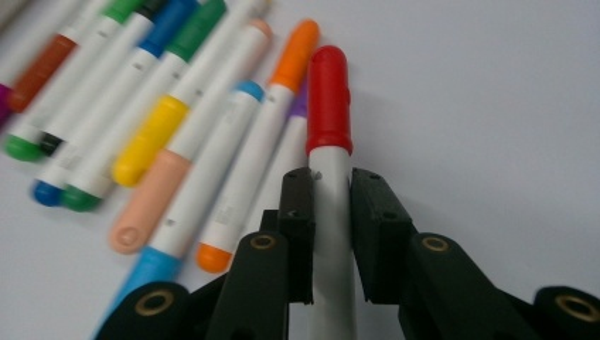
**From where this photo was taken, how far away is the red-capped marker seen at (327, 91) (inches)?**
I'd say 4.7 in.

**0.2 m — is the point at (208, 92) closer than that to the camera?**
yes

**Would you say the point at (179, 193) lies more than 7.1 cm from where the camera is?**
yes

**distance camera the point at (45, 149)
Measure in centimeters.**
It's roughly 15.3 cm from the lens.

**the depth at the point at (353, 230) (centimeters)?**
The camera is 9.3 cm from the point at (353, 230).

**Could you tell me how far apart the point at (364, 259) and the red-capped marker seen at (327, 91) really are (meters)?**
Somewhere around 0.066 m.

